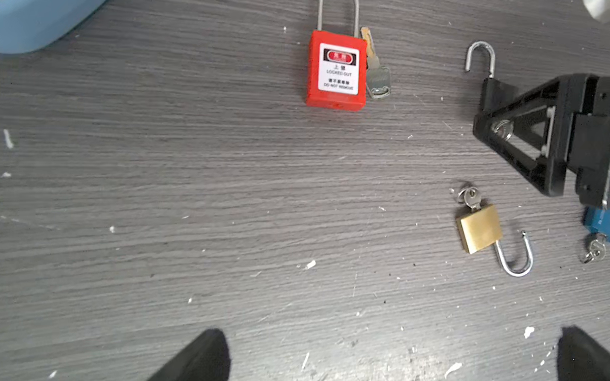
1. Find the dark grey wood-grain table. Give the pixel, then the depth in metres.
<153, 208>, 0.233 m
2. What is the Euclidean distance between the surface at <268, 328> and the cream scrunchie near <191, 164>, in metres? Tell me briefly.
I can't see the cream scrunchie here.
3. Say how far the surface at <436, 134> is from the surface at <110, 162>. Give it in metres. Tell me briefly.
Just about 0.217 m.
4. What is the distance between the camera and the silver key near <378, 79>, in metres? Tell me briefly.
The camera is 0.249 m from the silver key near <378, 79>.
